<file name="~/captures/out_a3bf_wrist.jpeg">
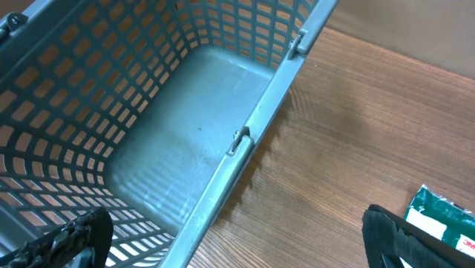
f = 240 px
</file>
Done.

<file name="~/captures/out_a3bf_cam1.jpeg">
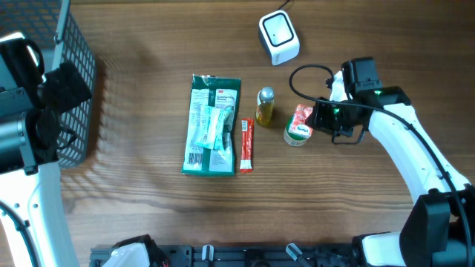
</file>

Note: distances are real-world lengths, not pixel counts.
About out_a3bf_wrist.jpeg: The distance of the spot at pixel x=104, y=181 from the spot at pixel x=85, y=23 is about 25.6cm.
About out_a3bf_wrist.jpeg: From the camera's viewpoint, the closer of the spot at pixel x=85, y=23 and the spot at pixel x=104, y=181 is the spot at pixel x=85, y=23.
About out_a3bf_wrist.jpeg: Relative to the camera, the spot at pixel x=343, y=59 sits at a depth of 53.2cm.
